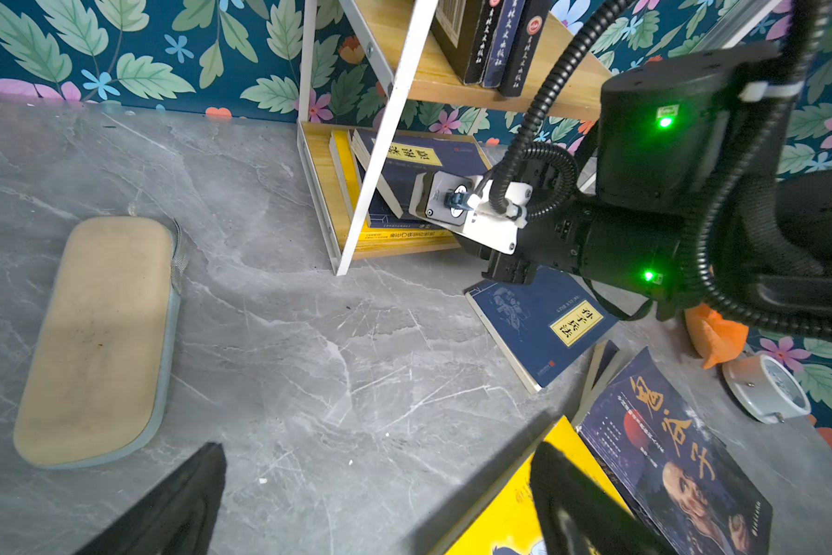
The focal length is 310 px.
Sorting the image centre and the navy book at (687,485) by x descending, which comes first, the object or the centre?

The object

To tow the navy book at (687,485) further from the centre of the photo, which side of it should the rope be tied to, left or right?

Right

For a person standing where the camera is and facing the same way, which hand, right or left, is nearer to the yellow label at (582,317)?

Right

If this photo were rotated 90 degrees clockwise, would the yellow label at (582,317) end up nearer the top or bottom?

Bottom

